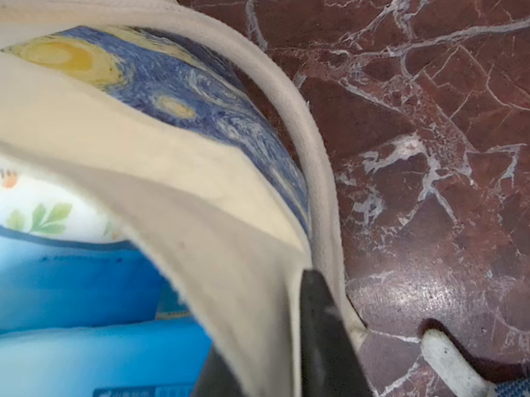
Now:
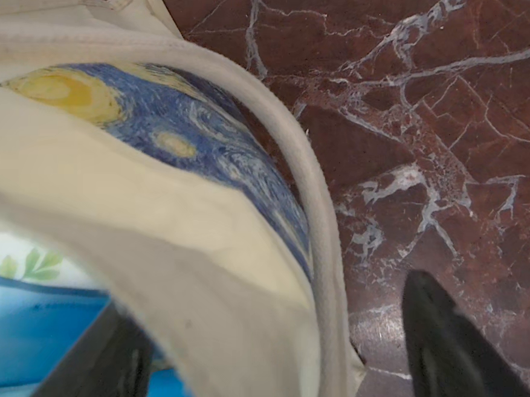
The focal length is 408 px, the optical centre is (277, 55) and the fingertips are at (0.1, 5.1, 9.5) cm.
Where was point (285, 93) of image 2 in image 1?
[285, 65]
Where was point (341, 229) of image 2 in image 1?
[340, 195]
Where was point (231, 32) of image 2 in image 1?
[231, 5]
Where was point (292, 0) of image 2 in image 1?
out of view
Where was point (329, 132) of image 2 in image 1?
[330, 103]
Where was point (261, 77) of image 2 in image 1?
[262, 48]
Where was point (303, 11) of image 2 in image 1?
out of view
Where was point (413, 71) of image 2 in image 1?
[414, 41]
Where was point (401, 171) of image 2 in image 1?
[402, 141]
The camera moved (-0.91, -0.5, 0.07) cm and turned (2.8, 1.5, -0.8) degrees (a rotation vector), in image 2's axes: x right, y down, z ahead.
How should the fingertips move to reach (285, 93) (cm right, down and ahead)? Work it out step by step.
Match in image 1: (285, 65)
Lens distortion: small
Without the rotation = (285, 65) rotated by (-2.8, -1.5, 0.8) degrees = (274, 85)
Disparity in x = 274 - 285 = -11 px
Pixels from centre = 274 - 277 = -3 px
Depth = (focal length * move right - pixels from centre * move ahead) / disparity = (408 * (-0.91) - (-3) * 0.07) / (-11) = (-371.28 - (-0.21)) / (-11) = -371.07 / (-11) = 33.7 cm
Right of the camera ≈ 0.6 cm
Down from the camera ≈ 2.9 cm
From the fingertips = (right, down, depth) - fingertips = (0.6, 2.9, 33.7) - (0.1, 5.1, 9.5) = (0.5, -2.2, 24.2) cm
If I closed now, would that point be between the fingertips? no
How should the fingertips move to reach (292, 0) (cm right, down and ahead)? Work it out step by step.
Match in image 1: out of view, so can't triangulate
Estimated depth ≈ 34.4 cm
Right of the camera ≈ 1.2 cm
Down from the camera ≈ -4.3 cm
From the fingertips = (right, down, depth) - fingertips = (1.2, -4.3, 34.4) - (0.1, 5.1, 9.5) = (1.1, -9.4, 24.9) cm
If I closed now, would that point be between the fingertips? no
